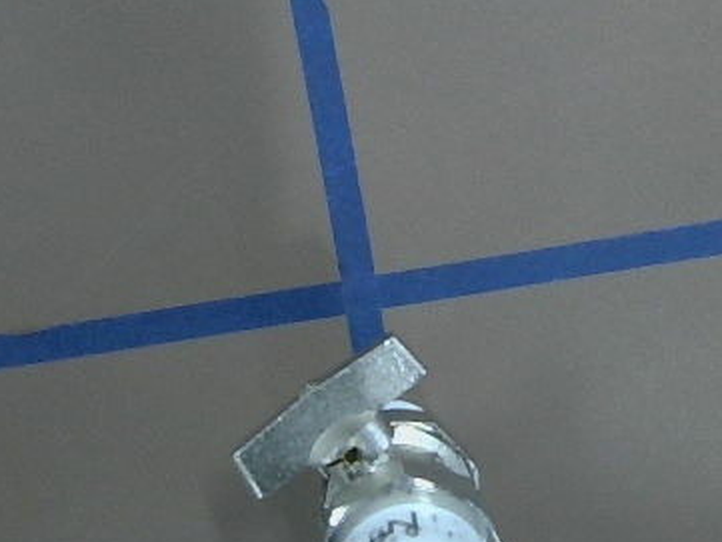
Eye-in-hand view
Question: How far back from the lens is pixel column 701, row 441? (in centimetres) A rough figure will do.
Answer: about 28 cm

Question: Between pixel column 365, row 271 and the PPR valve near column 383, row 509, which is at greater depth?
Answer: pixel column 365, row 271

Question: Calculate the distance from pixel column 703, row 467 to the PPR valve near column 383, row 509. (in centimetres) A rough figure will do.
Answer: about 13 cm

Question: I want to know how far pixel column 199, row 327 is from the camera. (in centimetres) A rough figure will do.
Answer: about 27 cm

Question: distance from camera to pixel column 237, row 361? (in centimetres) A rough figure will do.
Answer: about 27 cm

